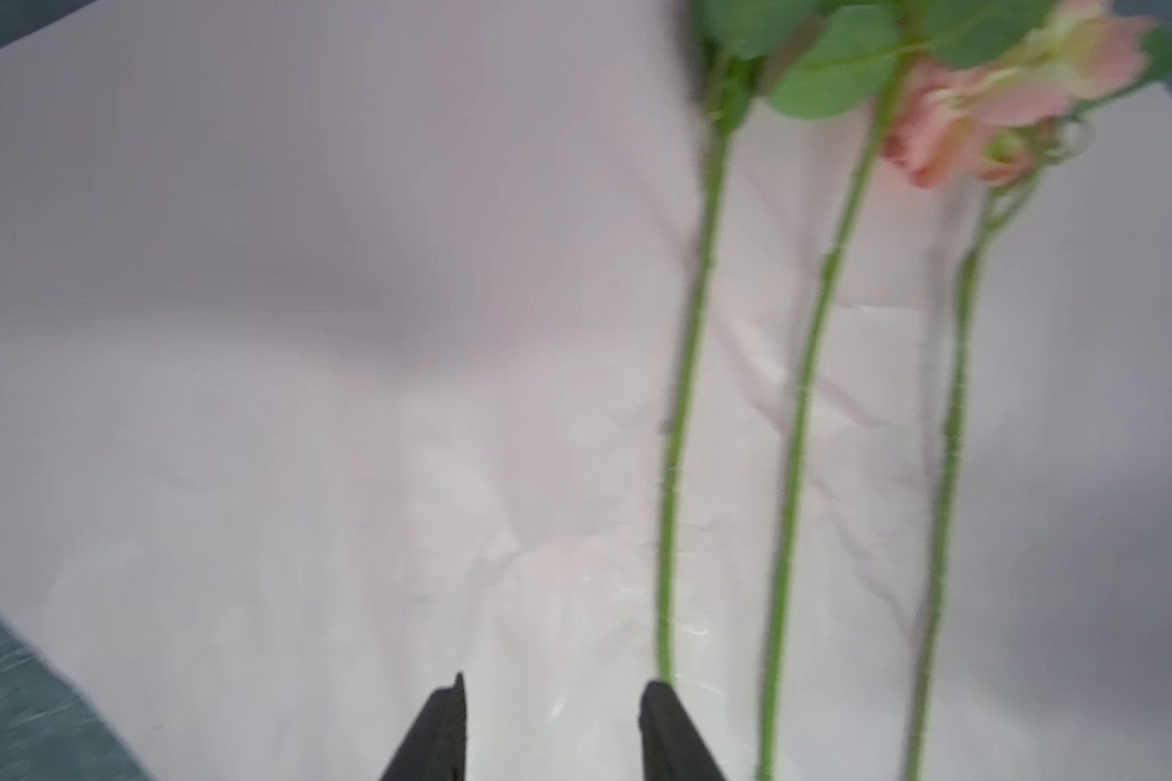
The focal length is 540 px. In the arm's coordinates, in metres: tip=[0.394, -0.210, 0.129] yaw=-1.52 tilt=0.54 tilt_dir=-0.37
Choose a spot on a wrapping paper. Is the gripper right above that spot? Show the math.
Wrapping paper: pixel (228, 295)
Where the gripper would land: (463, 562)
Offset right in the picture ~ -0.080 m
Offset up in the picture ~ 0.089 m
Picture right, in the arm's axes = (cos(yaw), sin(yaw)) = (cos(-1.52), sin(-1.52)) = (0.051, -0.999)
Picture up, in the arm's axes = (-sin(yaw), cos(yaw)) = (0.999, 0.051)
Move = offset right * picture right + offset up * picture up = -0.080 * (0.051, -0.999) + 0.089 * (0.999, 0.051) = (0.085, 0.084) m
Goal = tip + move = (0.394, -0.210) + (0.085, 0.084) = (0.479, -0.126) m
Length of the move = sqrt(0.085**2 + 0.084**2) = 0.120 m
Lined up (within 0.02 m)? 0.120 >= 0.02, so no
